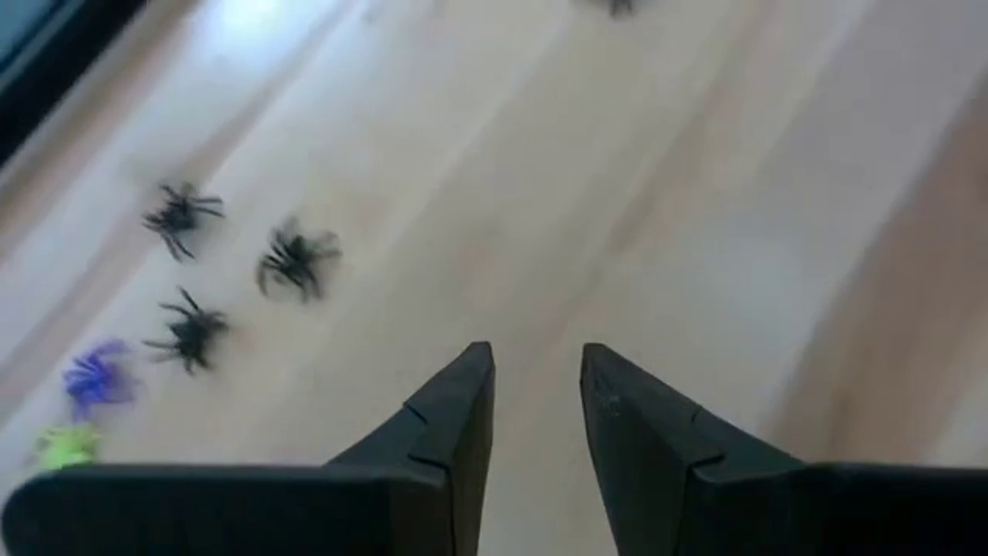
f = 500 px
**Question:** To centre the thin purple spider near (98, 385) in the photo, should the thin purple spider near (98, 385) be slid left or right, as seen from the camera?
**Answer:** Right.

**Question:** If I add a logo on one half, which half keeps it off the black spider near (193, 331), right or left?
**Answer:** Right.

